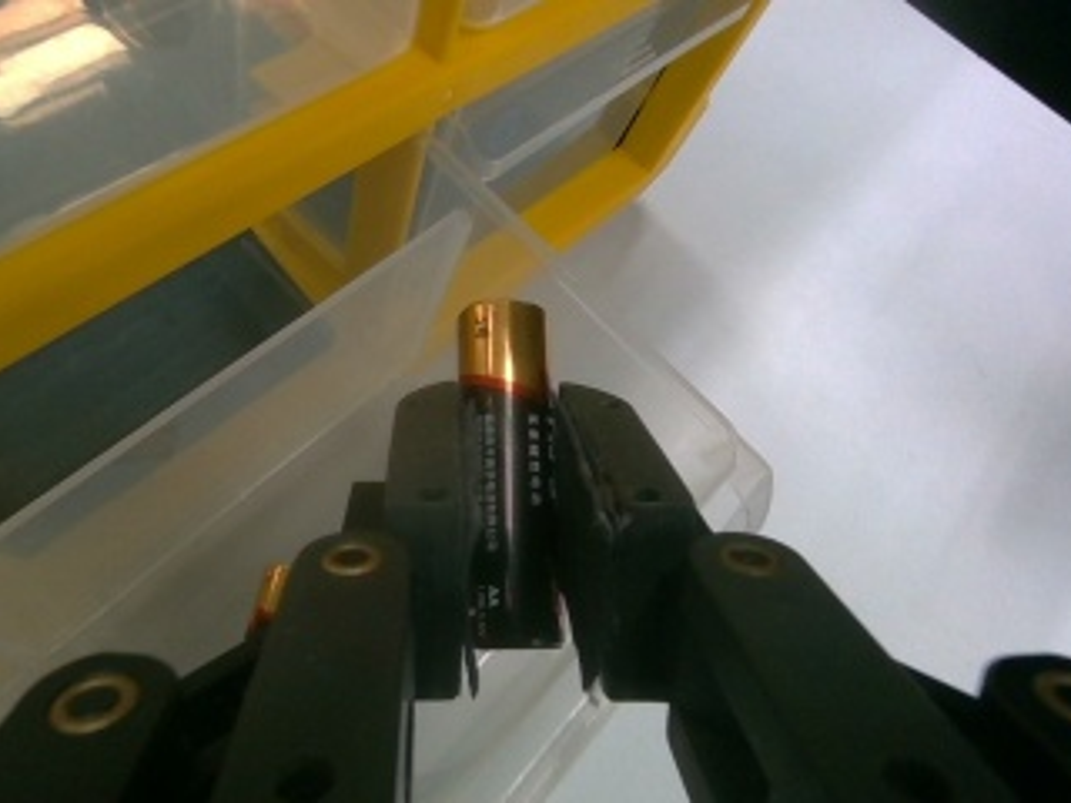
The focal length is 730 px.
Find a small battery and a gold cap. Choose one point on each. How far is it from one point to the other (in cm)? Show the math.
Small battery: at (513, 620), depth ≈ 8.7 cm
Gold cap: at (500, 326), depth ≈ 9.4 cm
Offset in the image plane ≈ 3.6 cm
Depth offset = 9.4 − 8.7 = 0.7 cm
Total distance = √(offset in the image plane² + depth offset²) = √(3.6² + 0.7²) = 3.7 cm
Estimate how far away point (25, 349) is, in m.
0.102
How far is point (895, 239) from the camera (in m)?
0.306
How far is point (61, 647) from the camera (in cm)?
18.2
